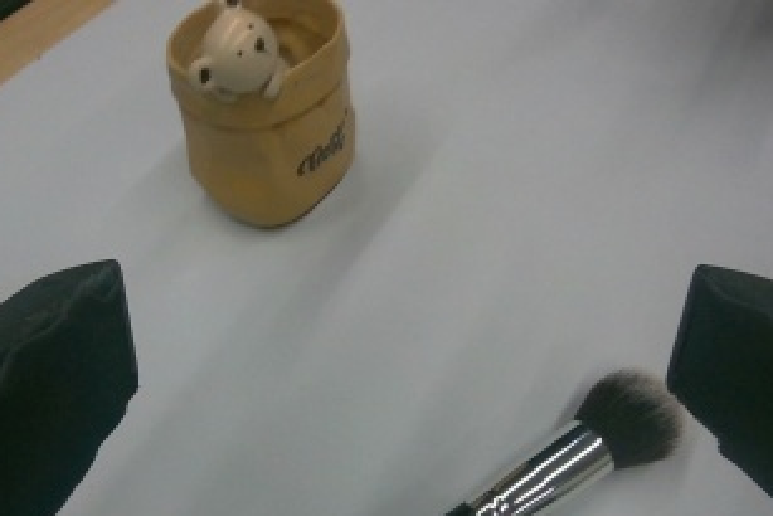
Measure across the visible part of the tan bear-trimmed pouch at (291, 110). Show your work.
True span ≈ 7.5 cm
Opposite edges: (183, 118), (351, 106)
Span in the image = √((351 − 183)² + (118 − 106)²) = 168 px
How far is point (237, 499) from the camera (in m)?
0.206
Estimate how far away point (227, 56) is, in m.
0.187
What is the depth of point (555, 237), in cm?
25.8
